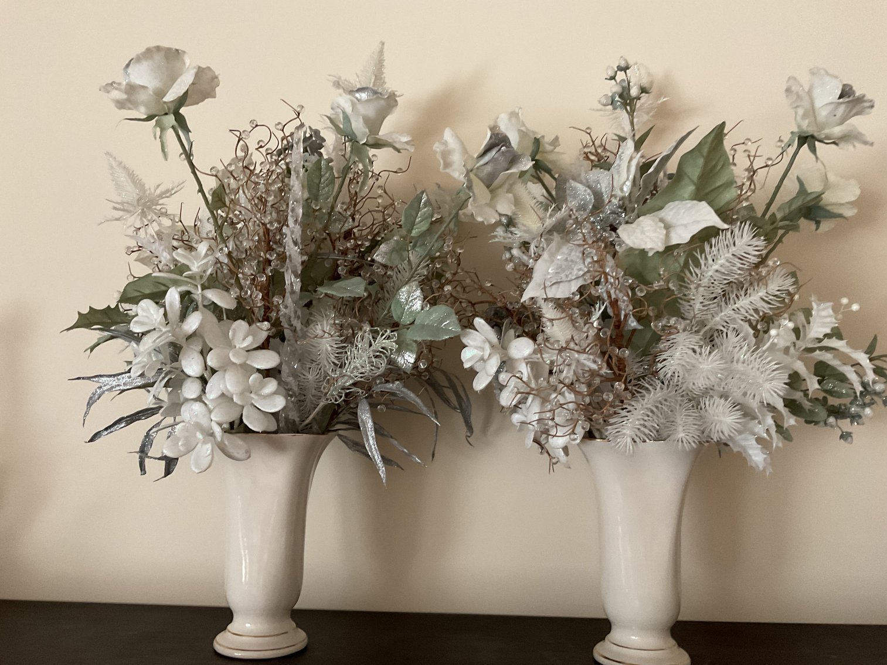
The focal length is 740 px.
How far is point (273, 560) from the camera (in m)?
0.64
